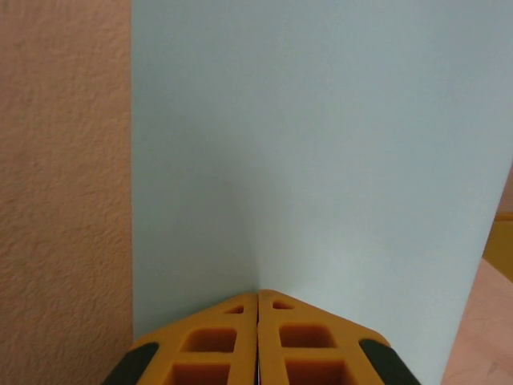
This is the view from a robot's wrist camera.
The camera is 6cm above the work surface.
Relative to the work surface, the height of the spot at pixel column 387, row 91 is 0cm.
